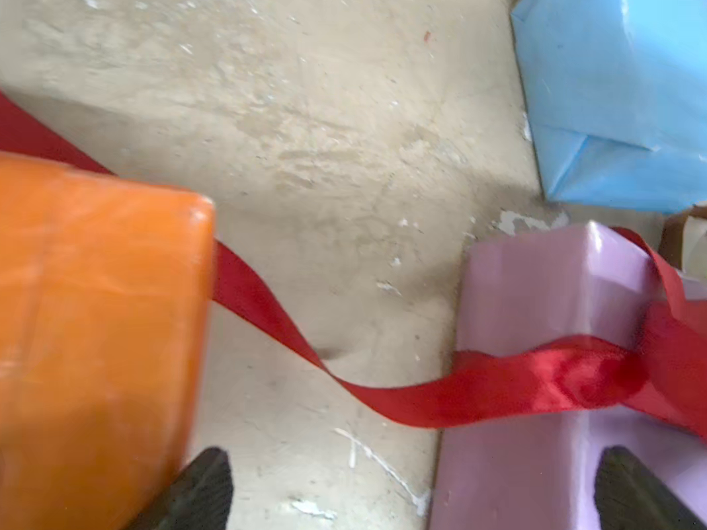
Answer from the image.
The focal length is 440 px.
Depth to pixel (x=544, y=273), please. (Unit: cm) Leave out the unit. 17.7
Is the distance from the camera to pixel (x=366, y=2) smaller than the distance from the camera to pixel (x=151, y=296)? no
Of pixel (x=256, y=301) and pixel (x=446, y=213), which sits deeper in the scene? pixel (x=446, y=213)
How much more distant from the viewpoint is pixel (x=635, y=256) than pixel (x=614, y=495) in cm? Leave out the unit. 8.6
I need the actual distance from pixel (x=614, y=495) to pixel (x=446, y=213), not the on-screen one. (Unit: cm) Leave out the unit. 16.5
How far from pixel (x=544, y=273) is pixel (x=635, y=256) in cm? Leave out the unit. 3.9
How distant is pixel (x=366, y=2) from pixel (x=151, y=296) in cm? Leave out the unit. 20.4
